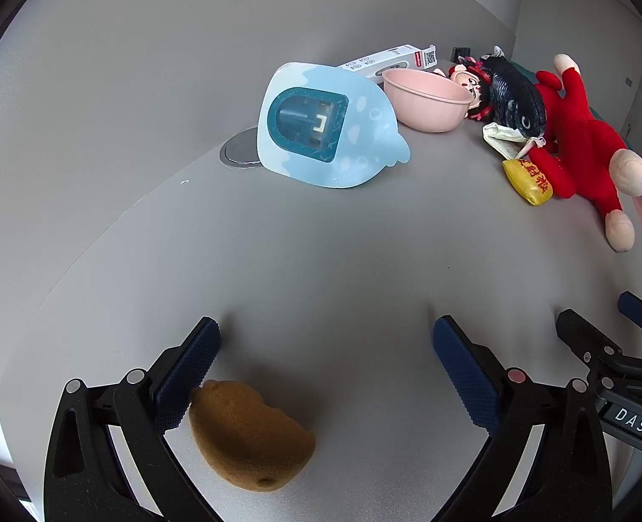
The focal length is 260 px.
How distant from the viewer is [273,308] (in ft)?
0.392

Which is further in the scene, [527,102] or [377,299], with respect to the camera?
[527,102]

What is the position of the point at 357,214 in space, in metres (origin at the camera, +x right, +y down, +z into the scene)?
(0.021, -0.027, 0.151)

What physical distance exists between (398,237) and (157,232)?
15.1 cm

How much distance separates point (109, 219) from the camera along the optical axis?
0.163m

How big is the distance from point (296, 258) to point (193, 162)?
135 millimetres

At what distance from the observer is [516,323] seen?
108mm

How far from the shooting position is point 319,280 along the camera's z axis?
0.127 m

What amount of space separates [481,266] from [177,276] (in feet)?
0.559

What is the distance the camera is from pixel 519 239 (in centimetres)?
13.9

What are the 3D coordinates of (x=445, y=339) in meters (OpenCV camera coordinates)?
(0.050, 0.032, 0.094)

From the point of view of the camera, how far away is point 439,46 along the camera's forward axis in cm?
38.5

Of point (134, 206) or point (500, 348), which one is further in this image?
point (134, 206)

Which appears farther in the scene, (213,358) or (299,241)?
(299,241)

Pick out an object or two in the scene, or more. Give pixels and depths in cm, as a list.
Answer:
- round metal grommet (239,153): 18.8 cm
- light blue blister pack (326,124): 14.4 cm
- crumpled white paper (506,137): 16.7 cm

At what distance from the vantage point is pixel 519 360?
9.7 centimetres

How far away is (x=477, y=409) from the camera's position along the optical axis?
6.3cm

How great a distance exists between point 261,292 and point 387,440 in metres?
0.089
